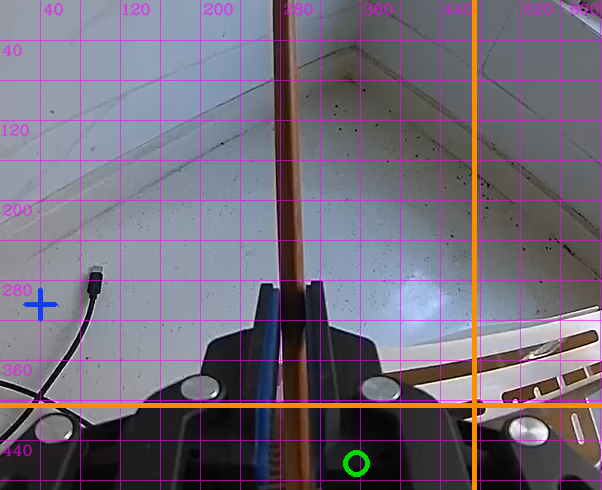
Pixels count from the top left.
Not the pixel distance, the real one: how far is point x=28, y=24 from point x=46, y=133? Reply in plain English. Approximately 8.5 centimetres.
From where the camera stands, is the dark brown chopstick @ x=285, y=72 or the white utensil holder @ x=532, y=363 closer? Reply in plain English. Should be the dark brown chopstick.
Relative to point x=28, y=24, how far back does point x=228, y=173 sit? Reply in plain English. Point x=228, y=173 is farther by 21.2 centimetres.
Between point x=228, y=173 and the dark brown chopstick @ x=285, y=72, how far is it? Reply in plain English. 30.6 centimetres or so.
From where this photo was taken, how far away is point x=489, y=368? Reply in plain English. About 16.8 centimetres from the camera.
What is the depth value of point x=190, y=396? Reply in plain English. 7.6 centimetres, roughly.
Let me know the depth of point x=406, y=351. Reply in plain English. I'd say 16.5 centimetres.
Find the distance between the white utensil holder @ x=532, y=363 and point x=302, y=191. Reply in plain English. Somewhere around 28.2 centimetres.
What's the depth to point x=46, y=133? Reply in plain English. Around 26.9 centimetres.
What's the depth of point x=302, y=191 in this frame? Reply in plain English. It's about 42.0 centimetres away.
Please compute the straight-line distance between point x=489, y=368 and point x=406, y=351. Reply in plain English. They're about 3.7 centimetres apart.
